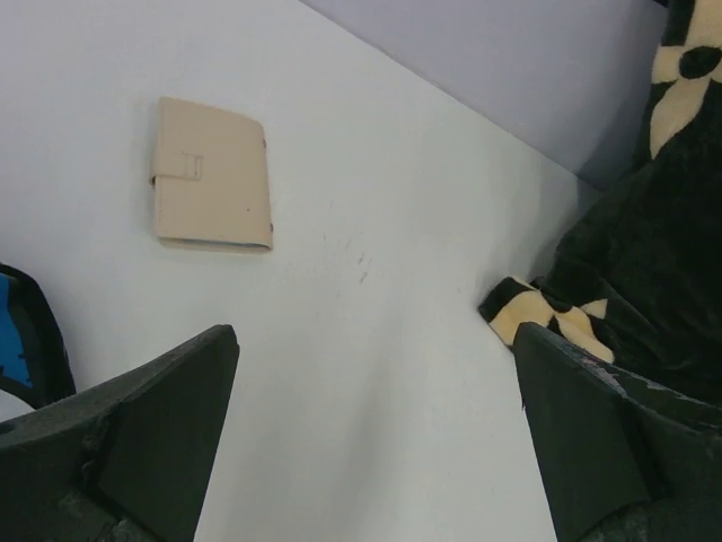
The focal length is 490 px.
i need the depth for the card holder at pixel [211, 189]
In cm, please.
33.3 centimeters
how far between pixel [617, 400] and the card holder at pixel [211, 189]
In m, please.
0.299 meters
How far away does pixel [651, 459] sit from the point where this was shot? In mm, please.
73 millimeters
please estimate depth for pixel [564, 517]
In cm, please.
10.9 centimeters
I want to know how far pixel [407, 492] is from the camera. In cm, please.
32.5 centimeters
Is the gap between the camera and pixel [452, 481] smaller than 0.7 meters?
Yes
